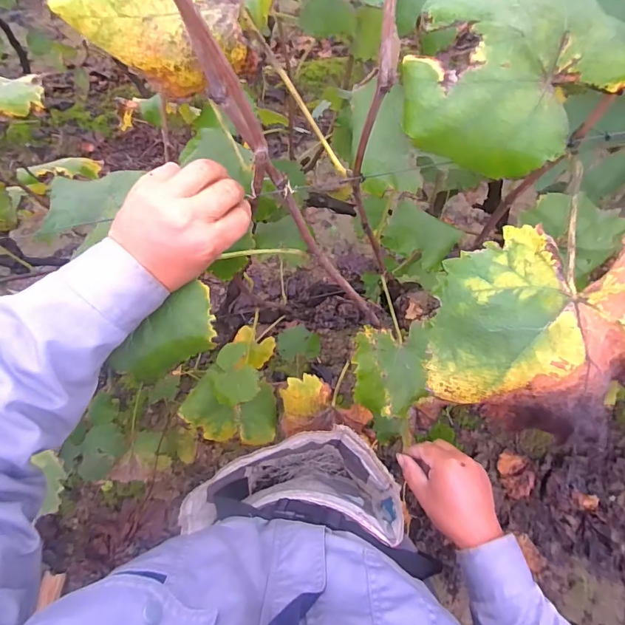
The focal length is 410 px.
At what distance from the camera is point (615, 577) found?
1.09 meters

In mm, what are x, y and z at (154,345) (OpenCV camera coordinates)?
(-155, 32, 407)

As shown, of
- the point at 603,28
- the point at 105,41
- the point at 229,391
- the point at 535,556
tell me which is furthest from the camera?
the point at 535,556

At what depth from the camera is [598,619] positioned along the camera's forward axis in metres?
1.06

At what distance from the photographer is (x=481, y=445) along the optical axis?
1342mm

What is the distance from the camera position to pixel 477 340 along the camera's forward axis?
329 millimetres

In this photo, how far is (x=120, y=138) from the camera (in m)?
2.33

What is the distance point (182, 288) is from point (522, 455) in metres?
1.30

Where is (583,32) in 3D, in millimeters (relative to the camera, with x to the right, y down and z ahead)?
(223, -231, 341)

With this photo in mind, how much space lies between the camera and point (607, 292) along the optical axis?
12.40 inches

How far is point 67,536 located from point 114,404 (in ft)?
2.95

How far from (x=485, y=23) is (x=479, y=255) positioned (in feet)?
0.65

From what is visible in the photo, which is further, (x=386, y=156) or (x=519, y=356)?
(x=386, y=156)

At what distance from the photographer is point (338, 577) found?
0.36 metres

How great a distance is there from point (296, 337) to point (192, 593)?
0.78 meters

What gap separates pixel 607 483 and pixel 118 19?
1.56 metres

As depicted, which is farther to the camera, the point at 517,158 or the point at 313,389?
the point at 313,389

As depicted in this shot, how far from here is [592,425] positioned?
34.3 cm

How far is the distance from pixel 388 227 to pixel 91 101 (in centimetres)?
247.9

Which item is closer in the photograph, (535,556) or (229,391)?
(229,391)

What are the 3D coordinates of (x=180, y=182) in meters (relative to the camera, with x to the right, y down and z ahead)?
(-0.104, -0.103, 0.326)

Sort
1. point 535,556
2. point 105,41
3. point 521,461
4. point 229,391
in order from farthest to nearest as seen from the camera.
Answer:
1. point 521,461
2. point 535,556
3. point 229,391
4. point 105,41

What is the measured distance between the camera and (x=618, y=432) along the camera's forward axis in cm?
130.1
